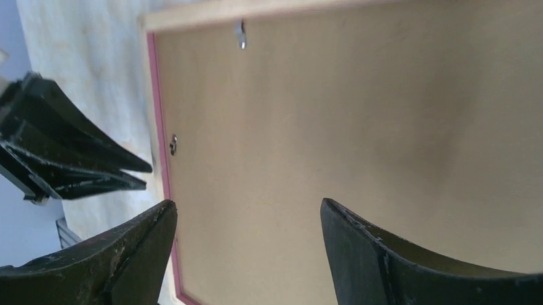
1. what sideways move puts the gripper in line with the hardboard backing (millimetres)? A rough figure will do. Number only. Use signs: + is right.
74
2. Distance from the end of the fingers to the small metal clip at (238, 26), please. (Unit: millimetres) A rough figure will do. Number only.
146
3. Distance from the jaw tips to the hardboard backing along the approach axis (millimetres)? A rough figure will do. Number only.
60
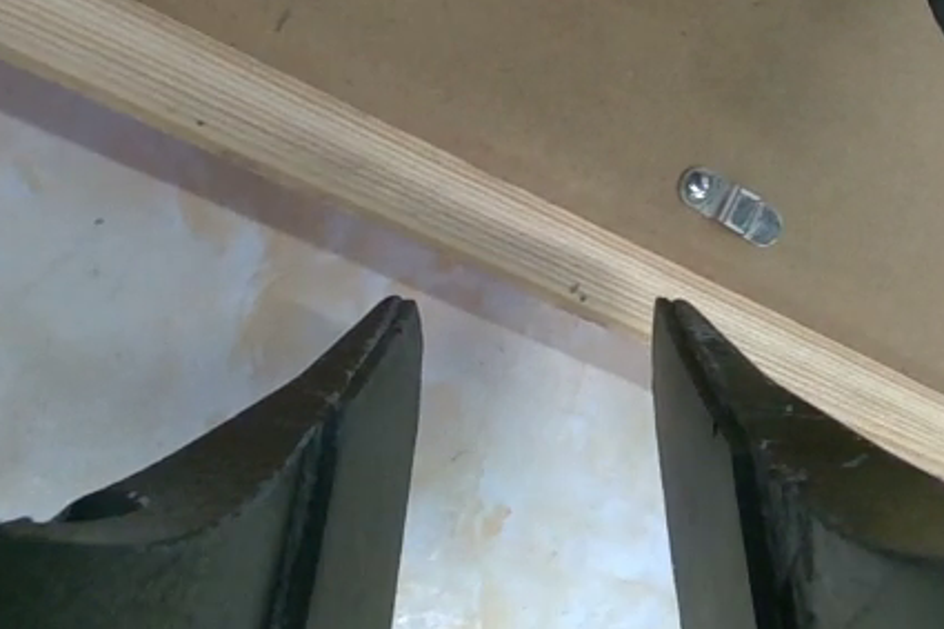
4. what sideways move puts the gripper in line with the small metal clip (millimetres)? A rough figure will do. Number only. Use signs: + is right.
33
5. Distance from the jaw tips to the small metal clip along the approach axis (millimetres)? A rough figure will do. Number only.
37
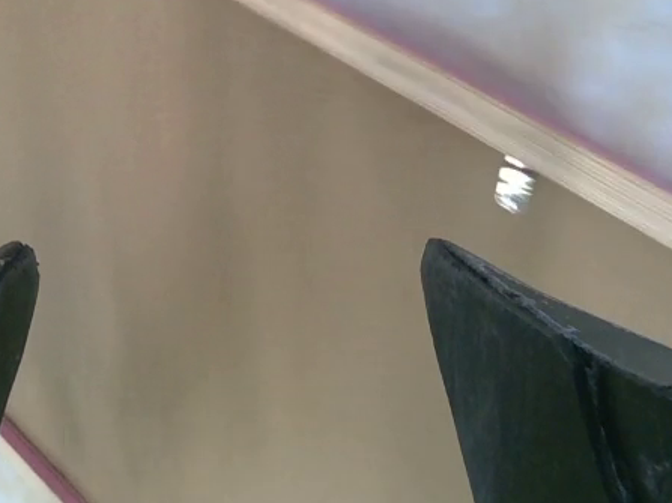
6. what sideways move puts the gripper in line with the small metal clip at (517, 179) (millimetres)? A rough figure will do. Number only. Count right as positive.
107
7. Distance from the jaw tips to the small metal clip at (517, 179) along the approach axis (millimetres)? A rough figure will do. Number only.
73
